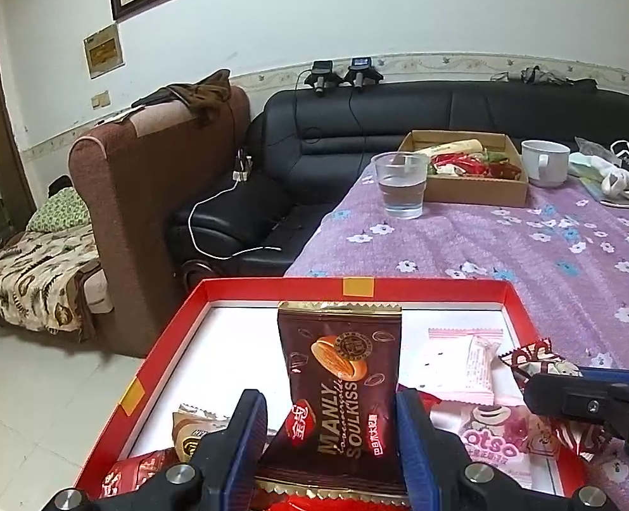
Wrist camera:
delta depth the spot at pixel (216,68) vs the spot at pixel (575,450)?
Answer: 5.6 feet
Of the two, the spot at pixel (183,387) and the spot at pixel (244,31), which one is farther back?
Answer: the spot at pixel (244,31)
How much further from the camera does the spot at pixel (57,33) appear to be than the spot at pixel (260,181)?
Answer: 1.1 feet
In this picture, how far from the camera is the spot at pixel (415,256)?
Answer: 1.3 feet
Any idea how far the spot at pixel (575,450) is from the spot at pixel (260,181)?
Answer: 5.0 feet
